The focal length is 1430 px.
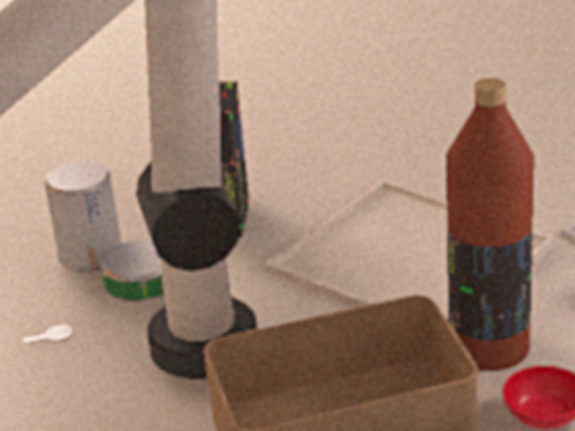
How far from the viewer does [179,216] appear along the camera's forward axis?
4.619 ft

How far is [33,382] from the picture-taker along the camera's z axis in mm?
1523

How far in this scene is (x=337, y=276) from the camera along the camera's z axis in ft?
5.40

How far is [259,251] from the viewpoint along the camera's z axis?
67.31 inches

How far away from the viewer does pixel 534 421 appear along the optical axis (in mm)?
1362

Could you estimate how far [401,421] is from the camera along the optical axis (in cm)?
133.3

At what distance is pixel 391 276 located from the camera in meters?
1.64

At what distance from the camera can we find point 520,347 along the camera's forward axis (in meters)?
1.47

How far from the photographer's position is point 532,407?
4.638 feet
